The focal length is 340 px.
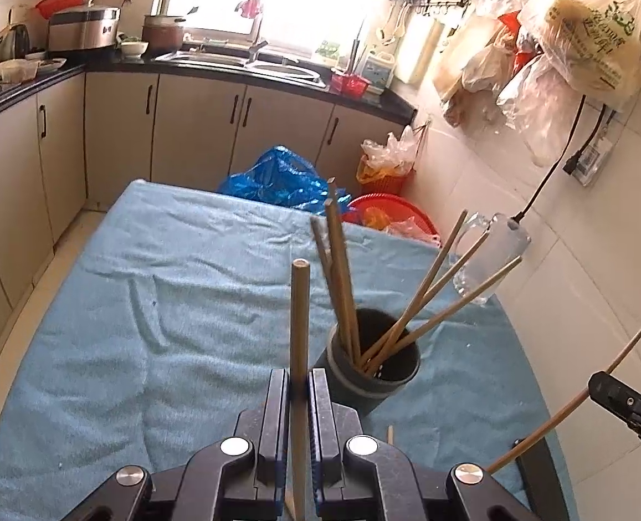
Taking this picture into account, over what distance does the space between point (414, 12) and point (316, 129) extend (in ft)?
2.858

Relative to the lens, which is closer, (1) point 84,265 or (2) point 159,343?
(2) point 159,343

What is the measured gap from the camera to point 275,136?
4.495ft

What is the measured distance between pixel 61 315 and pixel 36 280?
3.734 ft

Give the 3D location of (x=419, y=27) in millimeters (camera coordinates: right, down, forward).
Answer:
(481, -1109, 1288)

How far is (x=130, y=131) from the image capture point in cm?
125.4

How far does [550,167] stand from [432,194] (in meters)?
0.545

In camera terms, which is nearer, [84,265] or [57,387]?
[57,387]

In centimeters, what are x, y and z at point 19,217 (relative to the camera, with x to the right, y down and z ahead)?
(-104.4, -18.3, 83.8)

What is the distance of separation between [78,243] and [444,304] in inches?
59.65

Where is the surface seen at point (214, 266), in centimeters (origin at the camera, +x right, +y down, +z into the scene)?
(-13.8, 0.6, 42.9)

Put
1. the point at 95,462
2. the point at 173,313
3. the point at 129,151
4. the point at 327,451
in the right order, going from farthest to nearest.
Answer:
the point at 129,151
the point at 173,313
the point at 95,462
the point at 327,451

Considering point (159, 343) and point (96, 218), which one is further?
point (96, 218)

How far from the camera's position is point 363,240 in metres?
0.594

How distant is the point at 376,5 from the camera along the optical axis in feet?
4.717

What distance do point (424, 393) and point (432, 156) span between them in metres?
1.007

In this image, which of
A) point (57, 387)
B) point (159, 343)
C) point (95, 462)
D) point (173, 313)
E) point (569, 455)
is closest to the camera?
point (95, 462)

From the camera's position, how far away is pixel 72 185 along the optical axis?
48.69 inches

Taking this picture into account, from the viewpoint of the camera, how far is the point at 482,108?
866 millimetres

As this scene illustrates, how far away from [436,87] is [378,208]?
479 millimetres

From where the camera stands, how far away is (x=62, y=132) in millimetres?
1013

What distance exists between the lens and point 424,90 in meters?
1.279

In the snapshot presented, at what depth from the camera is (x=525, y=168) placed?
72.3 cm
